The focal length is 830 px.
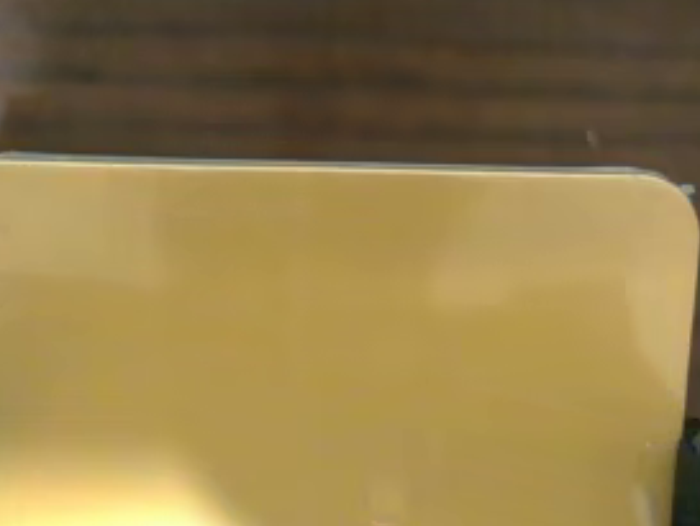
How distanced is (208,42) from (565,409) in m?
0.06

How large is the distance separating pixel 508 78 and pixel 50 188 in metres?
0.05

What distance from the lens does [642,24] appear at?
0.09 metres

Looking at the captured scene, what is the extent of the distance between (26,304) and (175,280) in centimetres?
1.5

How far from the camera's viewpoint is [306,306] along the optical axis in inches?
3.26

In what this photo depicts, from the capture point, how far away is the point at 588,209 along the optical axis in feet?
0.27

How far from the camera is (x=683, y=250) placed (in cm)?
8.5

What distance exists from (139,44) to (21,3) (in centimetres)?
1.4

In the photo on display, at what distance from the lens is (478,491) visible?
0.286 ft

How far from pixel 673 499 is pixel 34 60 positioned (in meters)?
0.08

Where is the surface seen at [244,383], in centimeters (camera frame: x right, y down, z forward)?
(-1.1, 1.2, 8.4)

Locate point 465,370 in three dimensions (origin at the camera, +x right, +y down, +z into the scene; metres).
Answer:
(0.011, 0.010, 0.085)

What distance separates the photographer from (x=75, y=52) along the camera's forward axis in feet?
0.30

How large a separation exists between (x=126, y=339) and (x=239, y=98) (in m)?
0.03

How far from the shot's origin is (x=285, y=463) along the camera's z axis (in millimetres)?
86

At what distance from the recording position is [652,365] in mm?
86

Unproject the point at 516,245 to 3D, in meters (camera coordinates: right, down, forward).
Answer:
(0.016, -0.002, 0.083)

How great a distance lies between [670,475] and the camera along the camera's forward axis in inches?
3.45
